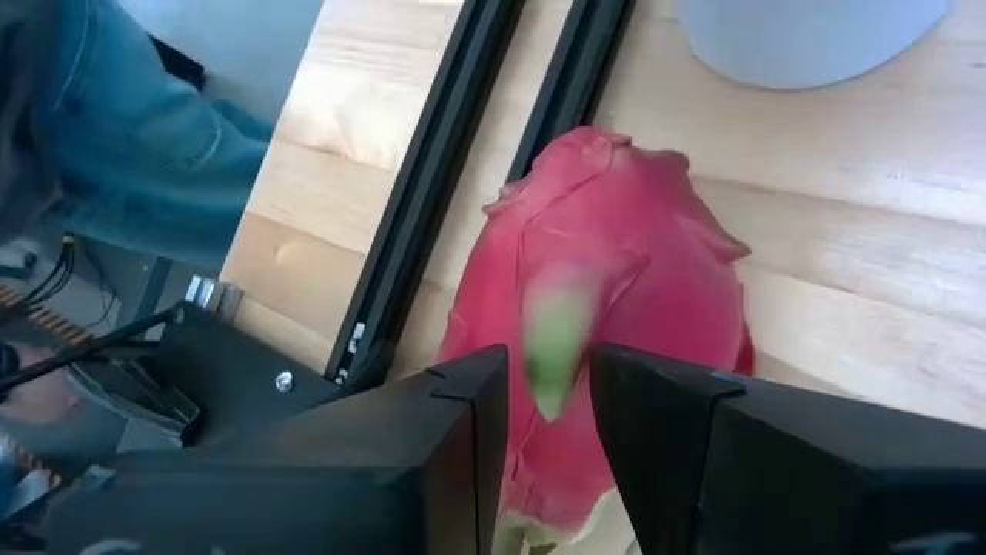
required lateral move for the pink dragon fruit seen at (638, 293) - right
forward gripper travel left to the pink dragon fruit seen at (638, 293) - 1.5 cm
